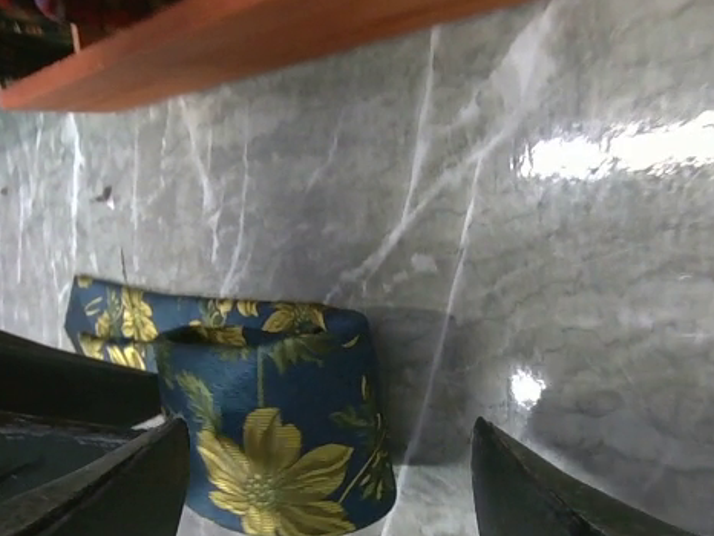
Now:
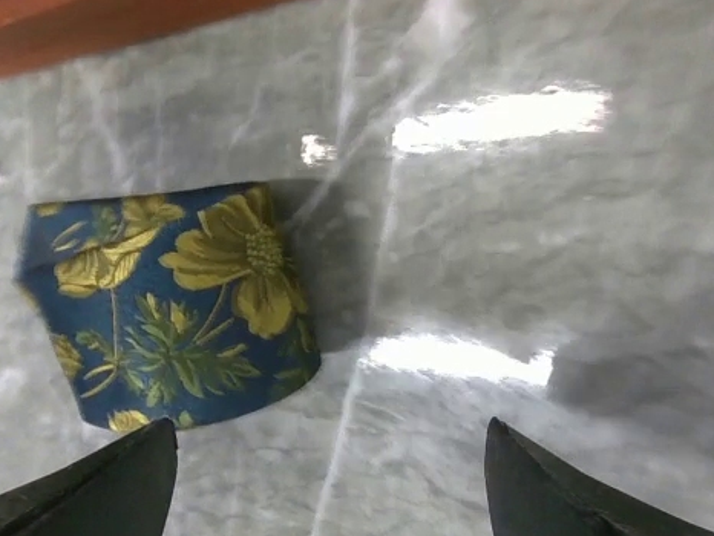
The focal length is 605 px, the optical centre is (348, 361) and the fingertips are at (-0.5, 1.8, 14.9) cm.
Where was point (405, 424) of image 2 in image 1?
[460, 499]
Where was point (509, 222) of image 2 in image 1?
[587, 295]
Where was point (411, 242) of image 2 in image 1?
[479, 305]
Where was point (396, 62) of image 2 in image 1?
[474, 110]
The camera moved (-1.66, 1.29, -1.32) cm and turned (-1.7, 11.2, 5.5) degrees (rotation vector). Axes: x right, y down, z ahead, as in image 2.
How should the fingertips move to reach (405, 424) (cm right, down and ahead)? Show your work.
Match in image 1: (460, 499)
Lens distortion: small
With the camera's turn undone = (460, 499) rotated by (1.7, -11.2, -5.5) degrees = (352, 472)
Parallax in x = 352 - 405 = -53 px
Pixels from centre = 352 - 348 = 4 px
Depth = (focal length × move right - pixels from centre × move ahead) / parallax = (605 × (-1.66) - 4 × (-1.32)) / (-53) = (-1004.3 - (-5.28)) / (-53) = -999.02 / (-53) = 18.8 cm
Right of the camera = (x - centre x) × depth / focal length = (405 - 348) × 18.8 / 605 = 1.8 cm
Down from the camera = (y - centre y) × depth / focal length = (424 - 361) × 18.8 / 605 = 2.0 cm
Offset = (right, down, depth) - fingertips = (1.8, 2.0, 18.8) - (-0.5, 1.8, 14.9) = (2.3, 0.2, 3.9) cm
Between the fingers? no
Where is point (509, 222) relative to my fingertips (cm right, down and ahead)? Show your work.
Match in image 1: (587, 295)
Lens distortion: small
With the camera's turn undone = (587, 295) rotated by (1.7, -11.2, -5.5) degrees = (452, 265)
Parallax in x = 452 - 509 = -57 px
Pixels from centre = 452 - 348 = 104 px
Depth = (focal length × move right - pixels from centre × move ahead) / parallax = (605 × (-1.66) - 104 × (-1.32)) / (-57) = (-1004.3 - (-137.28)) / (-57) = -867.02 / (-57) = 15.2 cm
Right of the camera = (x - centre x) × depth / focal length = (509 - 348) × 15.2 / 605 = 4.0 cm
Down from the camera = (y - centre y) × depth / focal length = (222 - 361) × 15.2 / 605 = -3.5 cm
Offset = (right, down, depth) - fingertips = (4.0, -3.5, 15.2) - (-0.5, 1.8, 14.9) = (4.5, -5.3, 0.3) cm
Between the fingers? no
